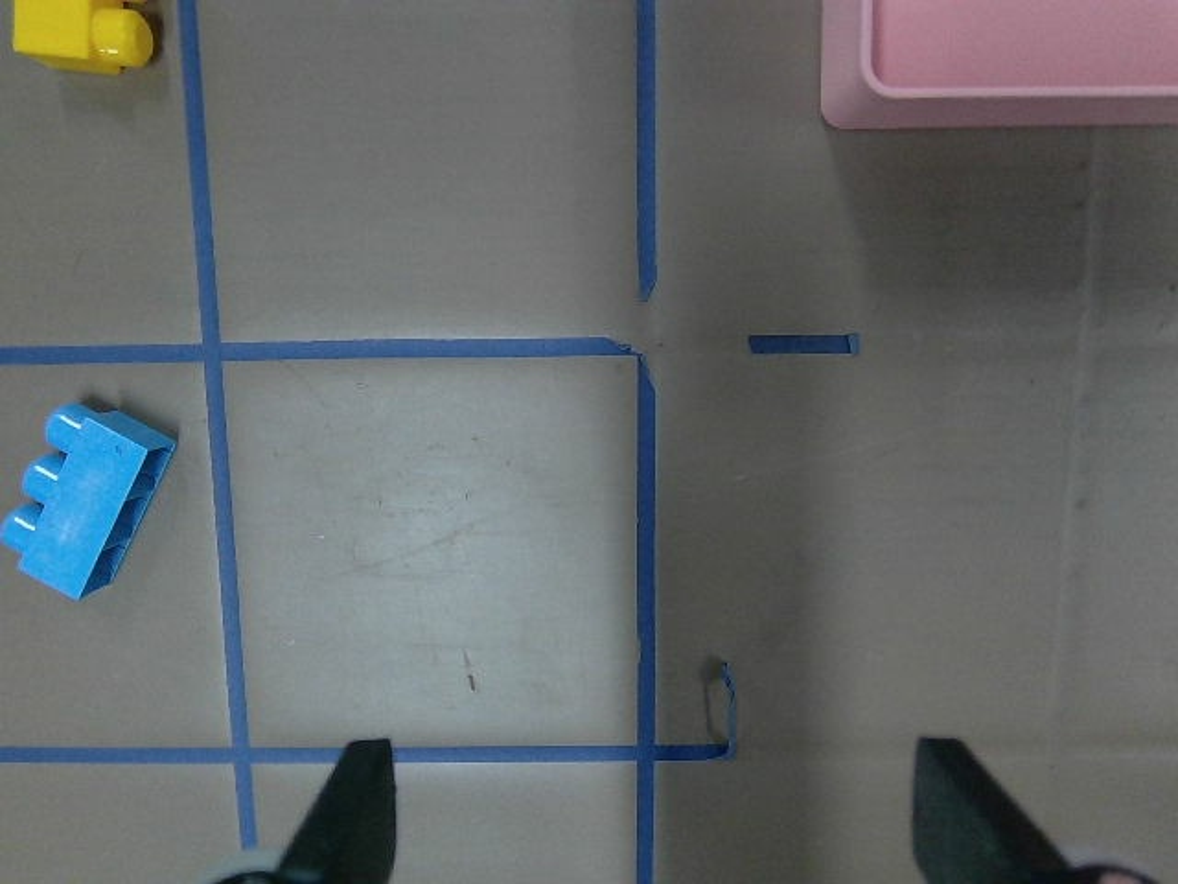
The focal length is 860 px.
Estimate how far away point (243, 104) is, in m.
0.455
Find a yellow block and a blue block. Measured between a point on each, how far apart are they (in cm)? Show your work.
Yellow block: at (74, 32), depth ≈ 42.6 cm
Blue block: at (83, 501), depth ≈ 46.6 cm
Gap in the image plane ≈ 23.7 cm
Depth gap = 46.6 - 42.6 = 4.0 cm
Straight-line distance = √(gap in the image plane² + depth gap²) = √(23.7² + 4.0²) = 24.0 cm
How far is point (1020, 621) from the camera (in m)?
0.510
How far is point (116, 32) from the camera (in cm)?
42.9
